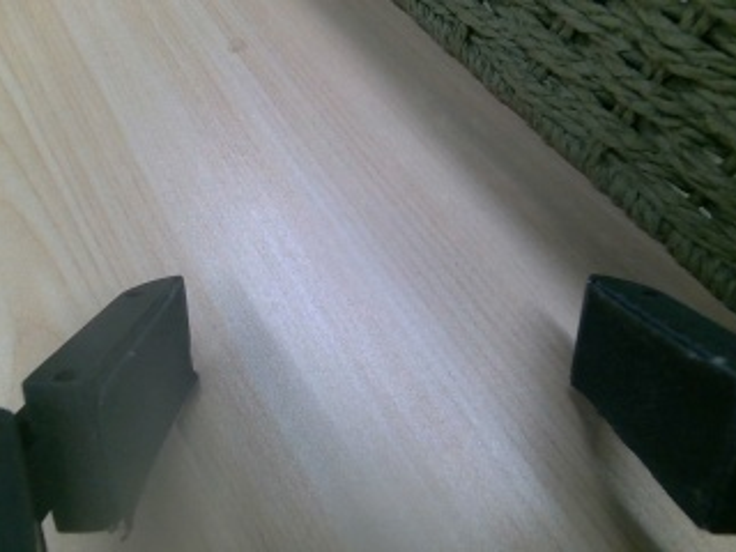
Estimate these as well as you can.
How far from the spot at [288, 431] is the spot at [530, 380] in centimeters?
4.9 cm.
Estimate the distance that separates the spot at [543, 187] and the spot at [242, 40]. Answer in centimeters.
10.0 cm.
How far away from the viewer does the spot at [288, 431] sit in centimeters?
9.6 cm.
